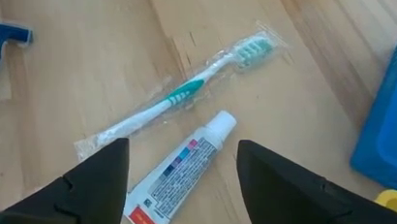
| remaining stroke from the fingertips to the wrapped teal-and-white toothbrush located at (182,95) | 13.5 centimetres |
